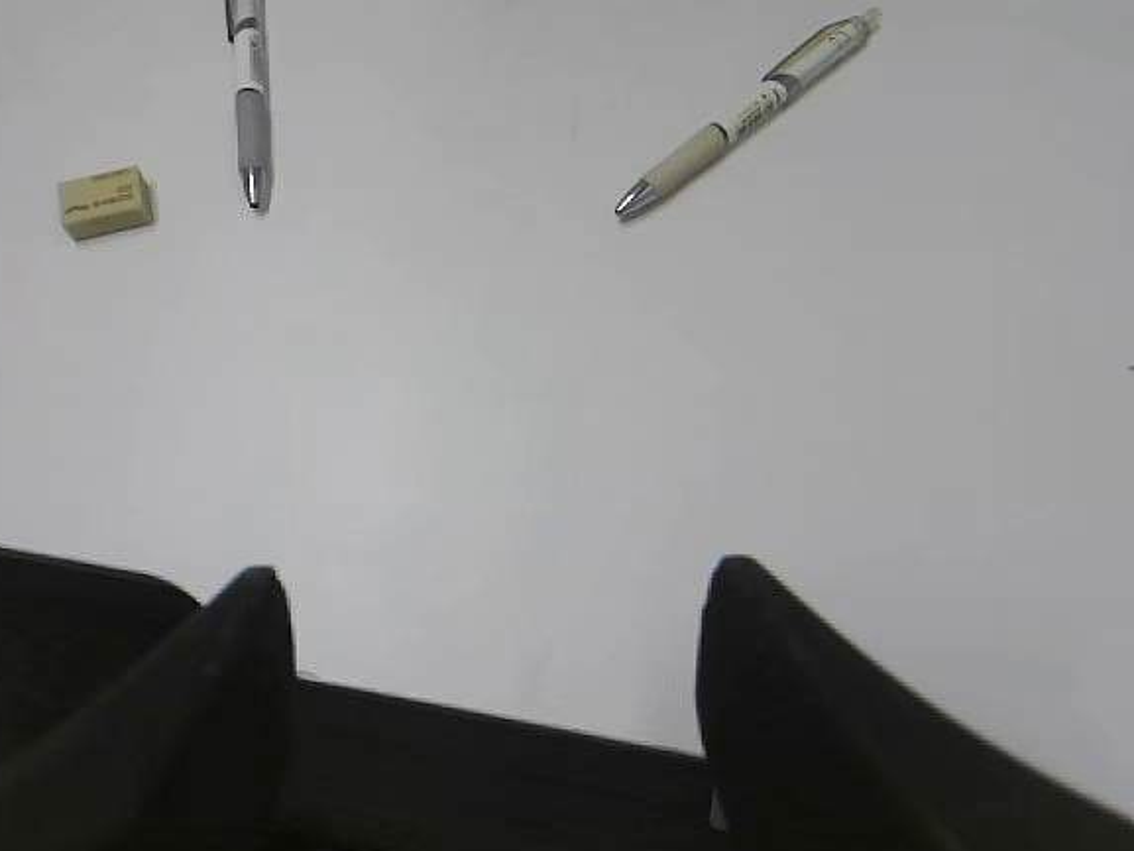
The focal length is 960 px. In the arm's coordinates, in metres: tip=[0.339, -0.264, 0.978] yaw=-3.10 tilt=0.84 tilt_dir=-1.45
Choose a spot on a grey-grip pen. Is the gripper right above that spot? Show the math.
Grey-grip pen: at (246, 95)
Going straight down, the gripper lands at: (563, 825)
Gap right in the image: about -0.114 m
Gap up in the image: about 0.263 m
Image right, in the arm's axes = (cos(yaw), sin(yaw)) = (cos(-3.10), sin(-3.10)) = (-0.999, -0.042)
Image up, in the arm's axes = (-sin(yaw), cos(yaw)) = (0.042, -0.999)
Move = gap right * image right + gap up * image up = -0.114 * (-0.999, -0.042) + 0.263 * (0.042, -0.999) = (0.125, -0.258) m
New position = tip + move = (0.339, -0.264) + (0.125, -0.258) = (0.464, -0.522) m
Length of the move = sqrt(0.125^2 + (-0.258)^2) = 0.287 m
Lined up (within 0.02 m)? 0.287 >= 0.02, so no
